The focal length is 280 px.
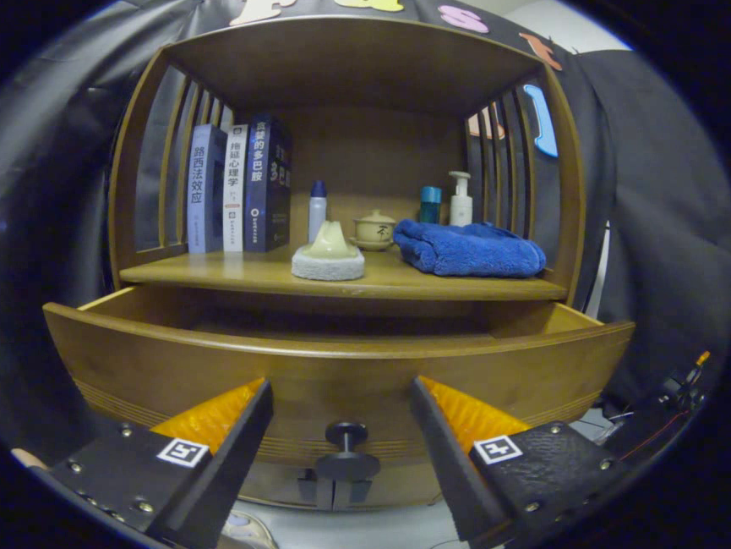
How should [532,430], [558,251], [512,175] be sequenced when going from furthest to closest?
[512,175] > [558,251] > [532,430]

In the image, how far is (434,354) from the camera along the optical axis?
0.143m

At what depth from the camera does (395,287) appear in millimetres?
250

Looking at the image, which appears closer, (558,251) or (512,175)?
(558,251)

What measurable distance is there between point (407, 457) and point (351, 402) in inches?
3.05

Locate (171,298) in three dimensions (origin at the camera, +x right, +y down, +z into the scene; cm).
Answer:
(-25.7, 3.5, 30.4)

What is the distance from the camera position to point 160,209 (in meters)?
0.303

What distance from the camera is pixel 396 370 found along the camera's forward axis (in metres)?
0.142

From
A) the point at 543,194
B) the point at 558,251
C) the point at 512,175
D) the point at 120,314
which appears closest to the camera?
the point at 120,314

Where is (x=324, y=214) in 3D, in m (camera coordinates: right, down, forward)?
(-0.071, -0.123, 0.479)

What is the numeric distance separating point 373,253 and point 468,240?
0.638 feet

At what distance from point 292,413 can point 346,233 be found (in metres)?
0.486

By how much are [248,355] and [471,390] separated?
0.446ft

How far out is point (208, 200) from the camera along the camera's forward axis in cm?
37.7

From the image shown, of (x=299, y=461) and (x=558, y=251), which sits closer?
(x=299, y=461)

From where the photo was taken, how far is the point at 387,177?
564 mm

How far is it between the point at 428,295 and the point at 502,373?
116mm

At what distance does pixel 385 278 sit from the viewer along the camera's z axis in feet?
0.911

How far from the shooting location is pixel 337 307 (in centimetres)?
45.3

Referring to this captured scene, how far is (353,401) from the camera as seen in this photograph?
143mm

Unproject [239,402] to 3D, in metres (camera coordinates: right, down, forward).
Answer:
(-0.059, 0.070, 0.108)

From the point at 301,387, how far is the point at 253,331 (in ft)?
0.869

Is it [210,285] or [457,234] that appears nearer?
[210,285]
